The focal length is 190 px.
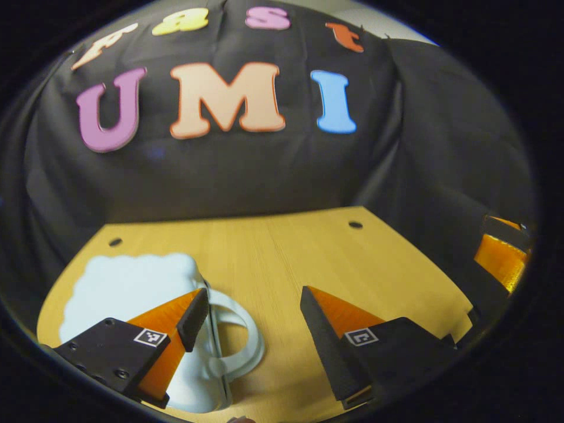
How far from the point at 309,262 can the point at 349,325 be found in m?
0.391

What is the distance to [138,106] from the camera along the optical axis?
354mm

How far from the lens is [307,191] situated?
69.4cm

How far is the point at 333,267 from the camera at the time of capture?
0.450m

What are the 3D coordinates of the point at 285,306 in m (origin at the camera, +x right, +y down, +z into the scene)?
(0.013, 0.214, 0.332)

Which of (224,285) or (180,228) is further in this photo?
(180,228)

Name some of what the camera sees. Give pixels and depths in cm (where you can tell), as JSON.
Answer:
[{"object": "pale blue suitcase", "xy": [133, 288]}, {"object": "wooden table", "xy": [291, 253], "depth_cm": 49.7}]

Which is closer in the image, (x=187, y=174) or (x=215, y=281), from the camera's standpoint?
(x=215, y=281)

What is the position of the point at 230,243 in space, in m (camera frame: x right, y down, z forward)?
(-0.148, 0.105, 0.519)

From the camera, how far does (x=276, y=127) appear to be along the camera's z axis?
1.776ft

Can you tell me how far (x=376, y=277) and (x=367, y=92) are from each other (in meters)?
0.739

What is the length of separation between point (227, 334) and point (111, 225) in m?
0.687

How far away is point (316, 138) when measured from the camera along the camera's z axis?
0.594 meters

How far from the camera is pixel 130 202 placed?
0.520m

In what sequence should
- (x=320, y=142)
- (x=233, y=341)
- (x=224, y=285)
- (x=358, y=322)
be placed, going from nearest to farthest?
(x=358, y=322), (x=233, y=341), (x=224, y=285), (x=320, y=142)

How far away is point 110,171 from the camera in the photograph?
0.429 m

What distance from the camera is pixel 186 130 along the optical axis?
18.05 inches

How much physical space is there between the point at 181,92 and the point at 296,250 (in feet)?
2.068
